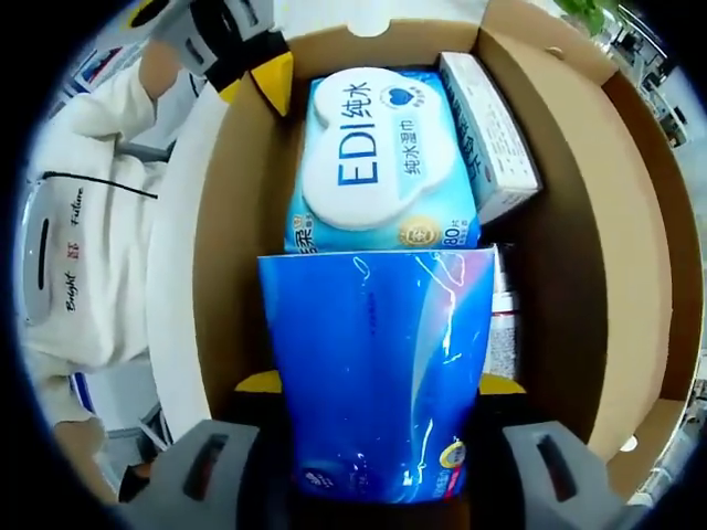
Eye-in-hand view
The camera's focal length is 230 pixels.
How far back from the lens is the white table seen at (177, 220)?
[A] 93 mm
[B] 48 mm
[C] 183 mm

[C] 183 mm

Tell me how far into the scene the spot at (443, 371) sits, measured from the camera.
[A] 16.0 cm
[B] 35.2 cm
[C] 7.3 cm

[C] 7.3 cm

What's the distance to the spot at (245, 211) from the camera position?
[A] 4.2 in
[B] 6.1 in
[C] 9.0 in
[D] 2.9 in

[A] 4.2 in

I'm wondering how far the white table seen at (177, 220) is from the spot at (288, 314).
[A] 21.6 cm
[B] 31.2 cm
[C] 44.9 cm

[A] 21.6 cm

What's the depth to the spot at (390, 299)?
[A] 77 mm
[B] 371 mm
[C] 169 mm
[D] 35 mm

[A] 77 mm

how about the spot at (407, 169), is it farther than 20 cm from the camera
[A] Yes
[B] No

[B] No

